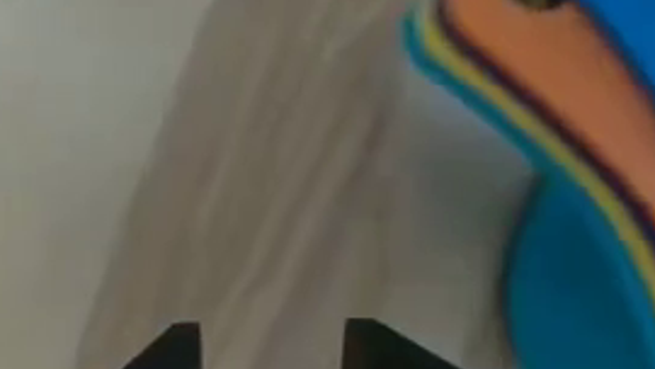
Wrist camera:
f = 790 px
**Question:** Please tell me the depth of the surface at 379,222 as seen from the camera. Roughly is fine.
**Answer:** about 7 in

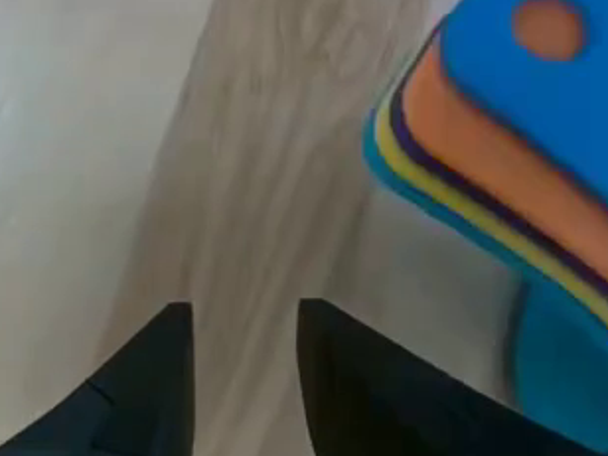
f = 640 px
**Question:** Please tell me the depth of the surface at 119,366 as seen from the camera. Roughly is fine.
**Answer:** about 3 in

